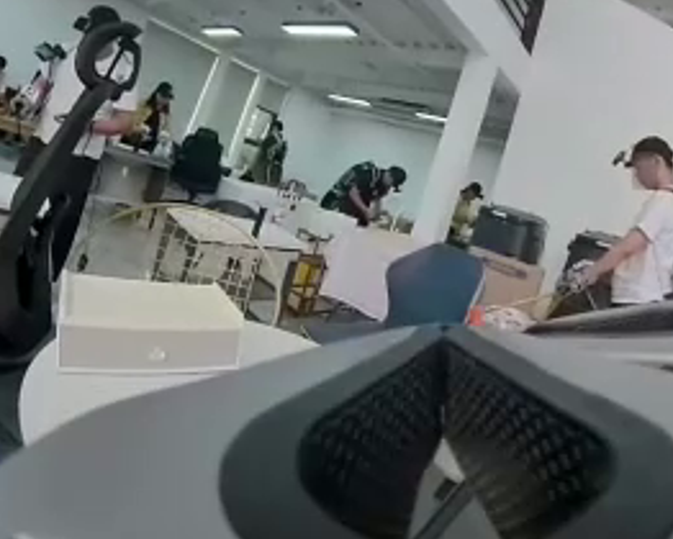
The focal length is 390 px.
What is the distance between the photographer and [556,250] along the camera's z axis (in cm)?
328.1

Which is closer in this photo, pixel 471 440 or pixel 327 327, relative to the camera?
pixel 471 440

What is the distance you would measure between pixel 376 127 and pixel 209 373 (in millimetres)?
5226

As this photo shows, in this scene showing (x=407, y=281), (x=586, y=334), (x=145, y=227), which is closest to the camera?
(x=586, y=334)

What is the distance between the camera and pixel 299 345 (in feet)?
2.45

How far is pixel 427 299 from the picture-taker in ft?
4.68

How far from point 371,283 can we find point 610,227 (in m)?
2.44

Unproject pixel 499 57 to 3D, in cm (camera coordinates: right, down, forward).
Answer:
(143.6, -188.1, 291.2)

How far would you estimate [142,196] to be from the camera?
3918 millimetres

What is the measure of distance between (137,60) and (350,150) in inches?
189.24

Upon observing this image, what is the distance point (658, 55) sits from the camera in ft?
8.20

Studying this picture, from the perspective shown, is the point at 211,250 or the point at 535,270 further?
the point at 535,270

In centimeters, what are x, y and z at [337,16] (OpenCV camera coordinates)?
(-11.2, -275.7, 373.8)

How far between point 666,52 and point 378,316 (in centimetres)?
370.6

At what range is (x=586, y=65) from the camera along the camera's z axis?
2.96 meters

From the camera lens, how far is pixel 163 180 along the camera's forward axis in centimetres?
398.7

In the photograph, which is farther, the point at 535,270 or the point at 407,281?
the point at 535,270

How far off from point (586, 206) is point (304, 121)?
14.119ft

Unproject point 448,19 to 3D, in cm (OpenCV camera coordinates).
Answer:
(78.6, -187.4, 242.2)

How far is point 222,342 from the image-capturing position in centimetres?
58.3

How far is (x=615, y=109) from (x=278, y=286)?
11.049ft

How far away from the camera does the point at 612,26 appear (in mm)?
2736

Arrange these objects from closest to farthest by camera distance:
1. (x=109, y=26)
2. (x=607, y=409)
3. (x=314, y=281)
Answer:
(x=607, y=409)
(x=109, y=26)
(x=314, y=281)
